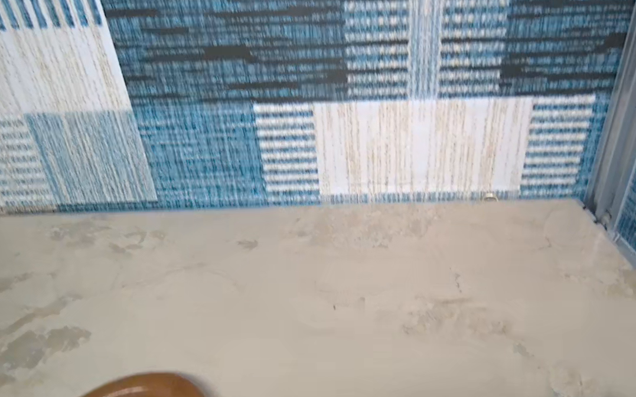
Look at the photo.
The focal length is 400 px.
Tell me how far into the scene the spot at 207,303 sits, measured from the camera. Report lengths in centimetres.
36 cm.

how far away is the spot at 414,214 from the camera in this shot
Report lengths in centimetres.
45 cm.

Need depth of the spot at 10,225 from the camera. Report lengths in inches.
20 in.

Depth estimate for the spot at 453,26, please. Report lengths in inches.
16 in.

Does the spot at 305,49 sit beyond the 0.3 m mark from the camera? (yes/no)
Yes.

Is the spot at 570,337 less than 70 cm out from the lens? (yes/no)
Yes.

